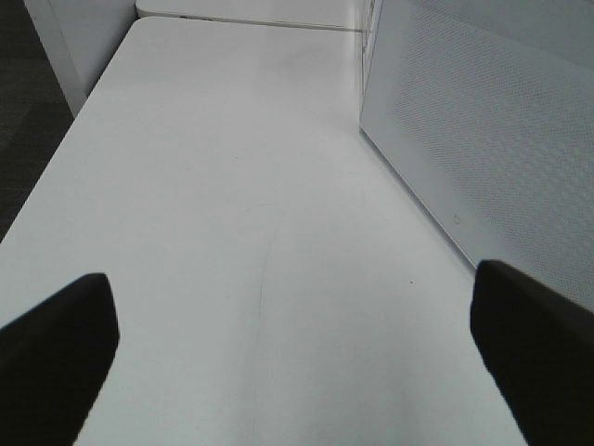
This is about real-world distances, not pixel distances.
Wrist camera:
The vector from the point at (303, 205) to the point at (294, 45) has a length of 31.3cm.
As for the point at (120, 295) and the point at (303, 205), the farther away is the point at (303, 205).
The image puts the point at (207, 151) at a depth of 52.3cm.
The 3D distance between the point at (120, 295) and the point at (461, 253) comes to 31.7cm.
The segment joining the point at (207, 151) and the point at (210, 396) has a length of 27.2cm.
